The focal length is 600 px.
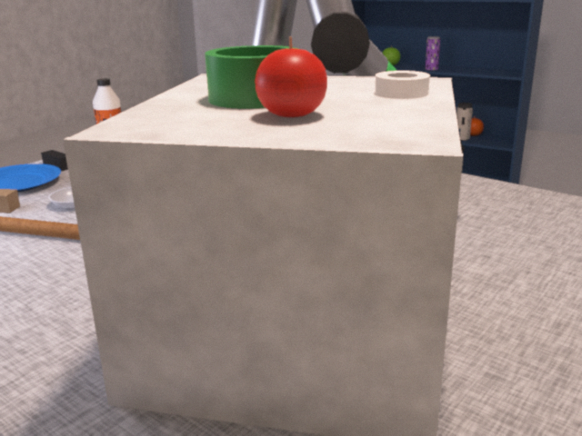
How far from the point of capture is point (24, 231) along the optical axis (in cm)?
96.3

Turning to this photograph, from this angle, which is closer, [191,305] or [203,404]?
[191,305]

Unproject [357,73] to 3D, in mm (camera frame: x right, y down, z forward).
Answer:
(91, -197, 818)

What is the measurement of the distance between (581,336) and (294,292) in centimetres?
38.3

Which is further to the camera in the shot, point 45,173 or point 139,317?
point 45,173

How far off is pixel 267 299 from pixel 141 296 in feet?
0.379

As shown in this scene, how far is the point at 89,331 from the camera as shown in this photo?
711 mm

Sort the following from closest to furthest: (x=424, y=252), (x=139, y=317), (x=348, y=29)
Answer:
(x=424, y=252)
(x=139, y=317)
(x=348, y=29)

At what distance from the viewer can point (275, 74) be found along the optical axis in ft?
1.668

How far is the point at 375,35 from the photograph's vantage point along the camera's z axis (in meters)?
2.779

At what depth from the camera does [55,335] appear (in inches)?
27.70

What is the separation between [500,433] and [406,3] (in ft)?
7.946

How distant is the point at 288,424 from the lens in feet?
1.803

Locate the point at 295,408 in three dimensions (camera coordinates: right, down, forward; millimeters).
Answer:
(4, 171, 541)

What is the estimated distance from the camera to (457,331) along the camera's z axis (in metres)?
0.696

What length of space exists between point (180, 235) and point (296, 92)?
155 millimetres

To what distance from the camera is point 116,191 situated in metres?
0.494

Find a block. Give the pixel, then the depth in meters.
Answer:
(55,159), 1.286 meters
